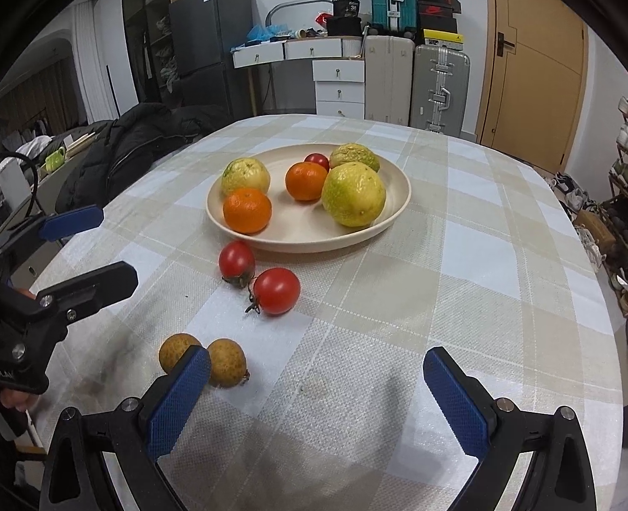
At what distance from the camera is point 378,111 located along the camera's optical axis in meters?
1.542

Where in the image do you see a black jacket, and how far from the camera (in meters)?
(137, 155), 0.585 meters

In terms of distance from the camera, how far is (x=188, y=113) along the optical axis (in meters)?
0.758

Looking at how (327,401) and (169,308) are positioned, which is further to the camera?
(169,308)

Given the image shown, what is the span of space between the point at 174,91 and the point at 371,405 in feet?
9.070

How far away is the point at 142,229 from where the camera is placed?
258 mm

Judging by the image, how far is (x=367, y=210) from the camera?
191 mm

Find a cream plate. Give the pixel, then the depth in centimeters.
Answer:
[305, 229], 22.7 centimeters

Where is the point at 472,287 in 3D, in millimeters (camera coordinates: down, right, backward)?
(22, 123, -173)

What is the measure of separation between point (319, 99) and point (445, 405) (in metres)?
1.998

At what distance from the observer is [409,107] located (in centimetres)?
142.7

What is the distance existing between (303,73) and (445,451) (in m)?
2.417

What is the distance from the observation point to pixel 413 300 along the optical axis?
169 millimetres

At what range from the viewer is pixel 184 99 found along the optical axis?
73.46 inches

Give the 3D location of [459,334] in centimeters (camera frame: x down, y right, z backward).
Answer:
(5.0, 9.7, -14.6)

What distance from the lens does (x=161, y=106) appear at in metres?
0.665

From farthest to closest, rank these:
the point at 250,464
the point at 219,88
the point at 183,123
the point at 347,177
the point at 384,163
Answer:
the point at 219,88 → the point at 183,123 → the point at 384,163 → the point at 347,177 → the point at 250,464

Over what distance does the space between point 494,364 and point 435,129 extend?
68.52 inches

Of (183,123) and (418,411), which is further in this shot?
(183,123)
